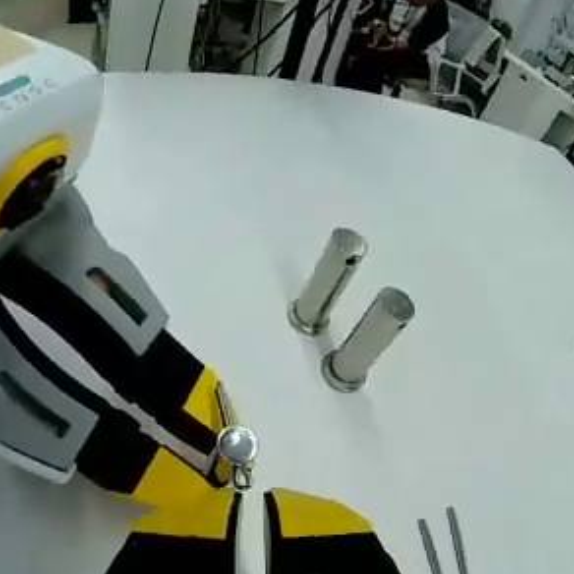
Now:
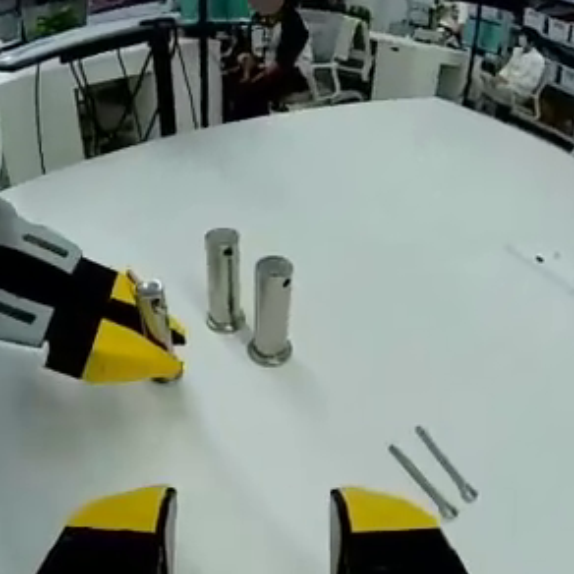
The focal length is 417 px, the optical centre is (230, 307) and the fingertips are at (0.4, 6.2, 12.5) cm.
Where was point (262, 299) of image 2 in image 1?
[364, 325]
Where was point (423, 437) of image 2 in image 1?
[450, 520]
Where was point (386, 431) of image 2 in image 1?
[423, 502]
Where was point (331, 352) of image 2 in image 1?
[401, 398]
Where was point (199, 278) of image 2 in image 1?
[301, 264]
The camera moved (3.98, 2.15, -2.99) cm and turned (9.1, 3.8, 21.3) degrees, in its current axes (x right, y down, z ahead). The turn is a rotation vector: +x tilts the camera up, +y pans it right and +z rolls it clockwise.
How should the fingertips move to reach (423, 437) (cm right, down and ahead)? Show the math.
Match in image 1: (450, 520)
Lens distortion: too large to triangulate
Depth ≈ 20.0 cm
Right of the camera ≈ 10.4 cm
Down from the camera ≈ 7.0 cm
From the fingertips = (right, down, depth) − fingertips = (10.4, 7.0, 20.0) − (0.4, 6.2, 12.5) = (10.0, 0.8, 7.5) cm
Between the fingers? no
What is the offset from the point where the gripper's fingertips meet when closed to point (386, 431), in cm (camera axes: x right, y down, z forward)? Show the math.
Match in image 1: (423, 502)
Lens distortion: too large to triangulate
Depth ≈ 20.7 cm
Right of the camera ≈ 8.4 cm
Down from the camera ≈ 6.7 cm
From the fingertips = (right, down, depth) − fingertips = (8.4, 6.7, 20.7) − (0.4, 6.2, 12.5) = (8.0, 0.5, 8.2) cm
Between the fingers? no
